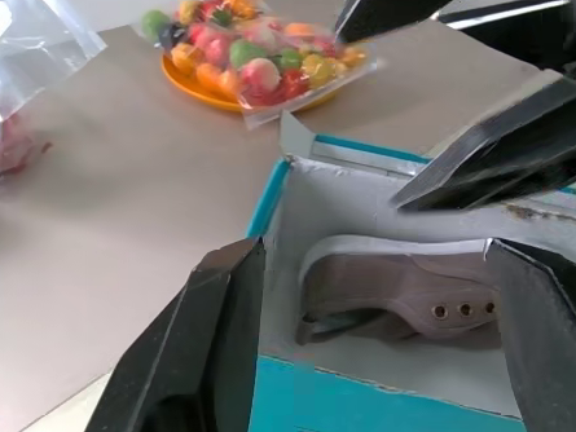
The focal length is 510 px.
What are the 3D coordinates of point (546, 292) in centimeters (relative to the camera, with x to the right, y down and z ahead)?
(3.9, 1.2, 7.4)

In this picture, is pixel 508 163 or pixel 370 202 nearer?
pixel 508 163

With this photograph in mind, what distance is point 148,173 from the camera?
42.1cm

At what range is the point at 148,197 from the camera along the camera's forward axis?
0.399 metres

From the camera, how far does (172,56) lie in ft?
1.573

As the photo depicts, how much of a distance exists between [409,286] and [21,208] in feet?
0.956

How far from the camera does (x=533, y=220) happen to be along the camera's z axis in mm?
250

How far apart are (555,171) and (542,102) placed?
15mm

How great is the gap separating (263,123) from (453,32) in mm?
342

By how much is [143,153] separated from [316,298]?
238mm

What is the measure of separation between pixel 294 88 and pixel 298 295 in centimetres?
20.8

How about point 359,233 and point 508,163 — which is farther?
point 359,233

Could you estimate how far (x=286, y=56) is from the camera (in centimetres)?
44.6

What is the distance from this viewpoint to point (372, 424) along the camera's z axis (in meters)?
0.196

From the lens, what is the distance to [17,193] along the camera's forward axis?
40.3 cm

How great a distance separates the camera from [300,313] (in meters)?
0.277

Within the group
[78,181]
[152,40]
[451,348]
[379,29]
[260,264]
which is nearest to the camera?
[260,264]

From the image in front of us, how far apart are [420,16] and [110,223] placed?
0.931 feet

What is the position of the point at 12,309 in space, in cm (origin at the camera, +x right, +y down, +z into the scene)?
(-16.5, 5.7, 32.0)

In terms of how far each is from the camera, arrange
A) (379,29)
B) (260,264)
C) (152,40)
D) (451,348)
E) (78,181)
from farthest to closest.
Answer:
(152,40) → (78,181) → (451,348) → (379,29) → (260,264)

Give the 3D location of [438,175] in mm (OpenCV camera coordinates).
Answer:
(35, -9, 118)

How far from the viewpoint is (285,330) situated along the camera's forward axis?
0.922 feet

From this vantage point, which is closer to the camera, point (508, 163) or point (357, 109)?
point (508, 163)
